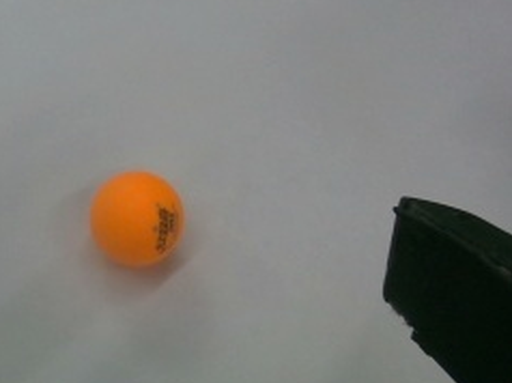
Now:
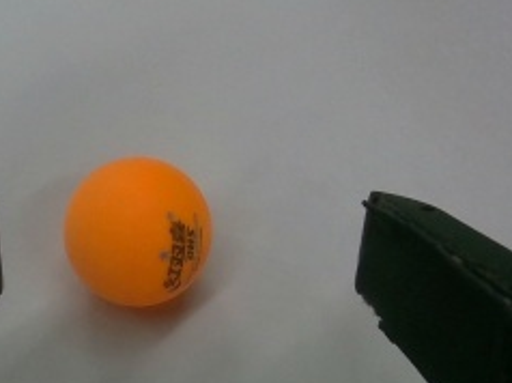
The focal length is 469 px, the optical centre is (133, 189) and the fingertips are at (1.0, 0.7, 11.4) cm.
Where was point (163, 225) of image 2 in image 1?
[154, 211]
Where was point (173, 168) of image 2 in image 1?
[155, 176]
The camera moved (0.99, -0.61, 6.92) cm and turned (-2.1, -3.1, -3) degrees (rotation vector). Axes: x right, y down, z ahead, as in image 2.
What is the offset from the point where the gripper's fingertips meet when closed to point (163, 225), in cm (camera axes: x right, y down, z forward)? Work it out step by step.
Same point in image 1: (154, 211)
Lens distortion: small
Corrected for the turn = (154, 211) rotated by (2.1, 3.1, 3) degrees = (179, 196)
Shift in y = 196 - 225 = -29 px
Pixels from centre = 196 - 189 = 7 px
Depth = (focal length × move down - pixels from centre × move ahead) / shift = (469 × (-0.61) - 7 × 6.92) / (-29) = (-286.09 - 48.44) / (-29) = -334.53 / (-29) = 11.5 cm
Right of the camera = (x - centre x) × depth / focal length = (163 - 133) × 11.5 / 469 = 0.7 cm
Down from the camera = (y - centre y) × depth / focal length = (225 - 189) × 11.5 / 469 = 0.9 cm
From the fingertips = (right, down, depth) - fingertips = (0.7, 0.9, 11.5) - (1.0, 0.7, 11.4) = (-0.3, 0.2, 0.1) cm
Between the fingers? yes
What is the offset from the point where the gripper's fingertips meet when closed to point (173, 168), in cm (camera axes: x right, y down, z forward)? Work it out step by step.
Same point in image 1: (155, 176)
Lens distortion: small
Corrected for the turn = (155, 176) rotated by (2.1, 3.1, 3) degrees = (182, 161)
Shift in x = 182 - 173 = 9 px, too small to triangulate
Depth ≈ 12.2 cm
Right of the camera = (x - centre x) × depth / focal length = (173 - 133) × 12.2 / 469 = 1.0 cm
Down from the camera = (y - centre y) × depth / focal length = (168 - 189) × 12.2 / 469 = -0.5 cm
From the fingertips = (right, down, depth) - fingertips = (1.0, -0.5, 12.2) - (1.0, 0.7, 11.4) = (0.0, -1.2, 0.8) cm
Between the fingers? maybe
